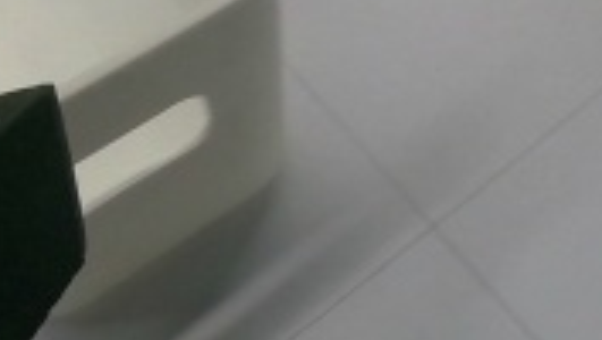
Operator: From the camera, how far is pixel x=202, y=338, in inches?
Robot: The camera is 7.8 inches from pixel x=202, y=338.
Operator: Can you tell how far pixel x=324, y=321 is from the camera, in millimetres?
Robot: Somewhere near 198 millimetres.
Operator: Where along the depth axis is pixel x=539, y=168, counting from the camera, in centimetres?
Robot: Close to 21.2 centimetres.
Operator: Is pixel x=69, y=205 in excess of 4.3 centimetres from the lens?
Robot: Yep
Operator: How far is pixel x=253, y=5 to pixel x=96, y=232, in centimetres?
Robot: That's roughly 6.6 centimetres.
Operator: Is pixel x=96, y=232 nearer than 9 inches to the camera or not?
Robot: Yep
